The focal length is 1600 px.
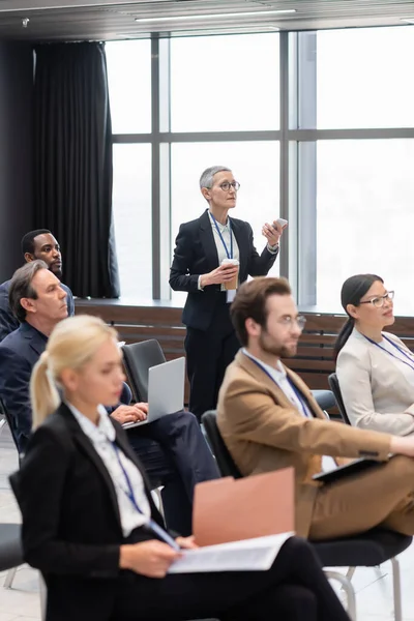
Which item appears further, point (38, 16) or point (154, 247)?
point (154, 247)

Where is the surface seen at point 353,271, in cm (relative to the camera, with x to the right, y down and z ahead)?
(117, -31, 1277)

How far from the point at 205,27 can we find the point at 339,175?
1.60 meters

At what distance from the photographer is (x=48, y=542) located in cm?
336

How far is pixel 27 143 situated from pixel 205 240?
521 cm

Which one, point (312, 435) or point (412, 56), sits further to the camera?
point (412, 56)

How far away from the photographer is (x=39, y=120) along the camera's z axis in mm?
13611

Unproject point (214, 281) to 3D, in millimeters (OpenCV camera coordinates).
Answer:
(40, -152, 8239)

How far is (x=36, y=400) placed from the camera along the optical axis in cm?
365

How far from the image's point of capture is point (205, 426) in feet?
14.5

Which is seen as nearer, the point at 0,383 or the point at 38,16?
the point at 0,383

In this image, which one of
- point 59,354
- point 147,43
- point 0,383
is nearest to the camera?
point 59,354

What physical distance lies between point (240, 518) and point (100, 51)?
10080mm

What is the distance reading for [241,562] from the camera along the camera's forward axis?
355 cm

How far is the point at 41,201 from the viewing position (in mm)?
13611

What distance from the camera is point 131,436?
5903 millimetres

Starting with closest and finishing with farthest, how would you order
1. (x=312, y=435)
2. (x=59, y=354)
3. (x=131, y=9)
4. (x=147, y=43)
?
(x=59, y=354)
(x=312, y=435)
(x=131, y=9)
(x=147, y=43)

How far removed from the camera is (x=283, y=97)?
12644mm

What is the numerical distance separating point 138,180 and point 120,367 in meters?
10.0

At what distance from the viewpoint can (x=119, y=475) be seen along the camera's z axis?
364 centimetres

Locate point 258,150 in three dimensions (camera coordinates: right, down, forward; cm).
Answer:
(41, -129, 1294)

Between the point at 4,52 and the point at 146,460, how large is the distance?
25.7 feet

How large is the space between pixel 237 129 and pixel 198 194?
70 cm
